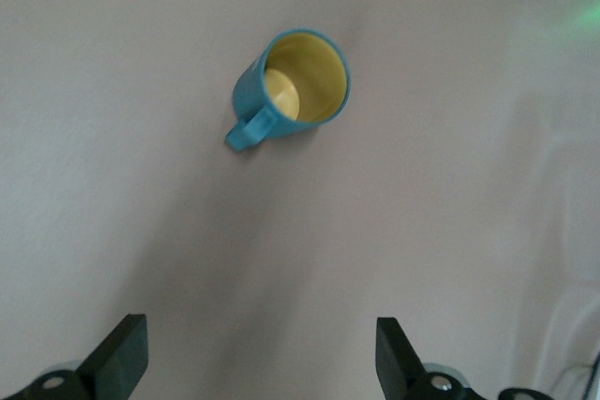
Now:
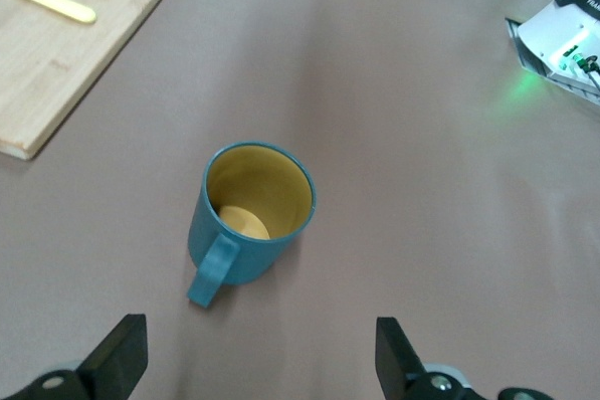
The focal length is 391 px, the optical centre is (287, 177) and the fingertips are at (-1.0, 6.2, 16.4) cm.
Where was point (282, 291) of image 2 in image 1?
[297, 152]
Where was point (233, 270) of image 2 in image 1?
[267, 136]
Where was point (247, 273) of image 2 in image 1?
[275, 135]
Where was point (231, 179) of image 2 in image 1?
[284, 51]
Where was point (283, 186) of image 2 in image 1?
[325, 73]
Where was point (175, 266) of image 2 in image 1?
[219, 108]
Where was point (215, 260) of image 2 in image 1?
[257, 126]
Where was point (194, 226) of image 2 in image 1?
[244, 86]
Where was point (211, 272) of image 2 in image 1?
[252, 133]
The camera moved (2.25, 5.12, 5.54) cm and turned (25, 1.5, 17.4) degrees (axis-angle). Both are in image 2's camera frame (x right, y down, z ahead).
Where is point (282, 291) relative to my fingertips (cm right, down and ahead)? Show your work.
Same point in image 1: (297, 152)
Lens distortion: small
With the camera's turn undone = (297, 152) rotated by (-25, -1.5, -17.4) degrees = (306, 326)
Disparity in y = 326 - 291 = 35 px
Pixels from centre = 326 - 177 = 149 px
Depth = (focal length * move down - pixels from centre * move ahead) / disparity = (391 * 5.12 - 149 * 5.54) / 35 = (2001.92 - 825.46) / 35 = 1176.46 / 35 = 33.6 cm
Right of the camera = (x - centre x) * depth / focal length = (282 - 287) * 33.6 / 391 = -0.4 cm
Down from the camera = (y - centre y) * depth / focal length = (291 - 177) * 33.6 / 391 = 9.8 cm
From the fingertips = (right, down, depth) - fingertips = (-0.4, 9.8, 33.6) - (-1.0, 6.2, 16.4) = (0.6, 3.6, 17.2) cm
If I closed now, would that point be between the fingertips? no
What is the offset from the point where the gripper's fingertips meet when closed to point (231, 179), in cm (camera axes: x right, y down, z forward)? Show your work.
Same point in image 1: (284, 51)
Lens distortion: small
With the camera's turn undone = (284, 51) rotated by (-25, -1.5, -17.4) degrees = (263, 231)
Disparity in y = 231 - 179 = 52 px
Pixels from centre = 231 - 177 = 54 px
Depth = (focal length * move down - pixels from centre * move ahead) / disparity = (391 * 5.12 - 54 * 5.54) / 52 = (2001.92 - 299.16) / 52 = 1702.76 / 52 = 32.7 cm
Right of the camera = (x - centre x) * depth / focal length = (231 - 287) * 32.7 / 391 = -4.7 cm
Down from the camera = (y - centre y) * depth / focal length = (179 - 177) * 32.7 / 391 = 0.2 cm
From the fingertips = (right, down, depth) - fingertips = (-4.7, 0.2, 32.7) - (-1.0, 6.2, 16.4) = (-3.7, -6.0, 16.3) cm
If I closed now, would that point be between the fingertips? no
